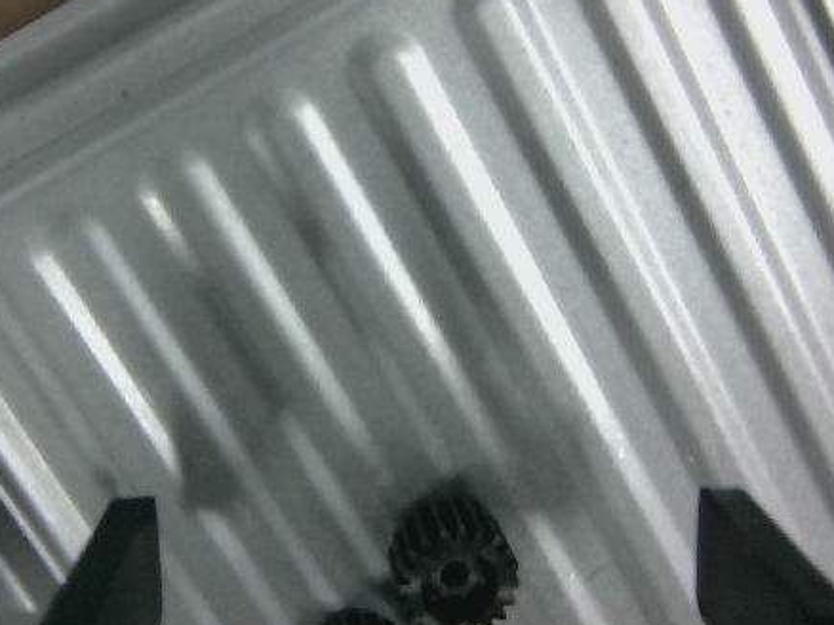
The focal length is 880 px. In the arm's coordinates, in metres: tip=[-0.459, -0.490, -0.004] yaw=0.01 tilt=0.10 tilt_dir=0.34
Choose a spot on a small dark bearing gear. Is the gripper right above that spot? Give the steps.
Small dark bearing gear: at (454, 570)
Where the gripper would land: (421, 513)
Gap right in the picture ≈ 0.005 m
Gap up in the picture ≈ -0.009 m
Picture right, in the arm's axes = (cos(yaw), sin(yaw)) = (cos(0.01), sin(0.01)) = (1.000, 0.010)
Picture up, in the arm's axes = (-sin(yaw), cos(yaw)) = (-0.010, 1.000)
Move = gap right × picture right + gap up × picture up = 0.005 × (1.000, 0.010) + (-0.009) × (-0.010, 1.000) = (0.005, -0.009) m
New position = tip + move = (-0.459, -0.490) + (0.005, -0.009) = (-0.454, -0.499) m
Length of the move = √(0.005² + (-0.009)²) = 0.010 m
Lined up (within 0.02 m)? 0.010 < 0.02, so yes
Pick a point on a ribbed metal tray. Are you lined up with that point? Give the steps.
Ribbed metal tray: at (124, 23)
Where the gripper would land: (421, 513)
Gap right in the picture ≈ -0.049 m
Gap up in the picture ≈ 0.087 m
Picture right, in the arm's axes = (cos(yaw), sin(yaw)) = (cos(0.01), sin(0.01)) = (1.000, 0.010)
Picture up, in the arm's axes = (-sin(yaw), cos(yaw)) = (-0.010, 1.000)
Move = gap right × picture right + gap up × picture up = -0.049 × (1.000, 0.010) + 0.087 × (-0.010, 1.000) = (-0.050, 0.087) m
New position = tip + move = (-0.459, -0.490) + (-0.050, 0.087) = (-0.509, -0.403) m
Length of the move = √((-0.050)² + 0.087²) = 0.100 m
Lined up (within 0.02 m)? 0.100 ≥ 0.02, so no
